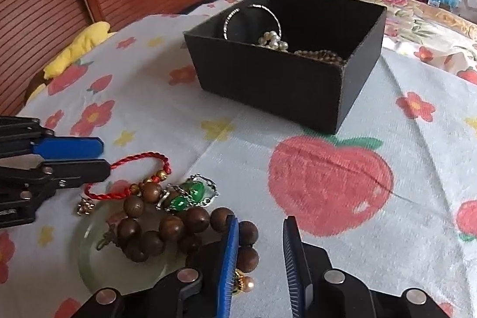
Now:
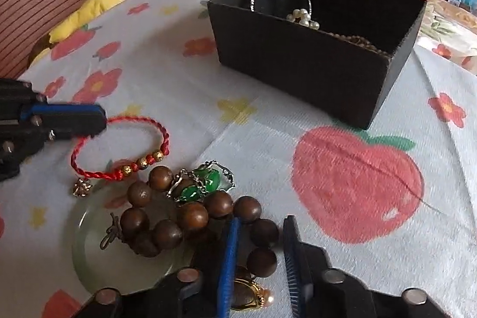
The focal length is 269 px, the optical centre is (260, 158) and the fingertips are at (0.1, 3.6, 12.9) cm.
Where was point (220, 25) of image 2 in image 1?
[197, 55]
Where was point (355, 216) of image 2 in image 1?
[327, 211]
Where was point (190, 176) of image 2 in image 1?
[176, 189]
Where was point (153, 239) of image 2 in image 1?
[140, 245]
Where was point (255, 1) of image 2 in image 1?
[228, 29]
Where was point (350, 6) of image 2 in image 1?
[317, 23]
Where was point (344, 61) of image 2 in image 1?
[307, 75]
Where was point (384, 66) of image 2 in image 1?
[339, 75]
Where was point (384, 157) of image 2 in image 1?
[353, 157]
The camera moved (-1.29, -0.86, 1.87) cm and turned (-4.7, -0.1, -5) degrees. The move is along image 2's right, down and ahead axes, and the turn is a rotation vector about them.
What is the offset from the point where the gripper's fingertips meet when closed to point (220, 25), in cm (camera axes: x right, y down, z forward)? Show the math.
Match in image 1: (197, 55)
Lens distortion: large, but it has little effect on this depth
With the camera's turn undone = (197, 55) rotated by (4.7, 0.1, 5) degrees = (206, 24)
Parallax in x = 206 − 220 = -14 px
Pixels from centre = 206 − 260 = -54 px
Depth = (focal length × move right − pixels from centre × move ahead) / parallax = (269 × (-1.29) − (-54) × 1.87) / (-14) = (-347.01 − (-100.98)) / (-14) = -246.03 / (-14) = 17.6 cm
Right of the camera ≈ -2.9 cm
Down from the camera ≈ -9.6 cm
From the fingertips = (right, down, depth) − fingertips = (-2.9, -9.6, 17.6) − (0.1, 3.6, 12.9) = (-3.0, -13.2, 4.7) cm
Between the fingers? no
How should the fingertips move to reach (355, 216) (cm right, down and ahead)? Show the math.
Match in image 1: (327, 211)
Lens distortion: too large to triangulate
Estimated depth ≈ 13.0 cm
Right of the camera ≈ 4.9 cm
Down from the camera ≈ 3.0 cm
From the fingertips = (right, down, depth) − fingertips = (4.9, 3.0, 13.0) − (0.1, 3.6, 12.9) = (4.8, -0.6, 0.1) cm
Between the fingers? maybe
